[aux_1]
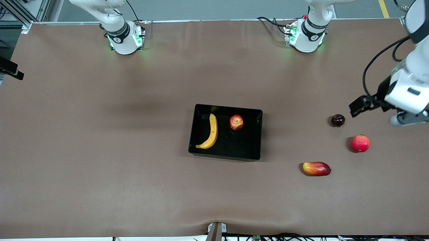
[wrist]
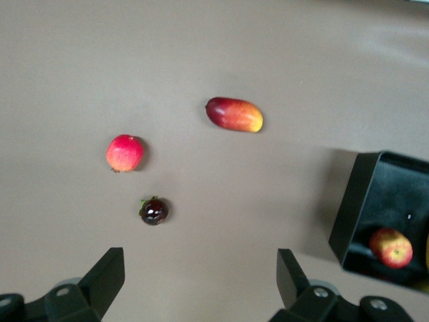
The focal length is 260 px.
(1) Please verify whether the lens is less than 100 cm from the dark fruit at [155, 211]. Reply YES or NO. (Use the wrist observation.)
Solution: YES
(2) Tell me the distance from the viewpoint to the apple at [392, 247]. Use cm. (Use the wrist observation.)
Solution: approximately 51.3 cm
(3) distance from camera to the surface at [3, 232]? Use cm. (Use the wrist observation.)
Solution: approximately 64.7 cm
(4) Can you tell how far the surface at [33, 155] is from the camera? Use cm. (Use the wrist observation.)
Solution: approximately 62.0 cm
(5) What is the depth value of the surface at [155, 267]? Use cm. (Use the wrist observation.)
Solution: approximately 62.8 cm
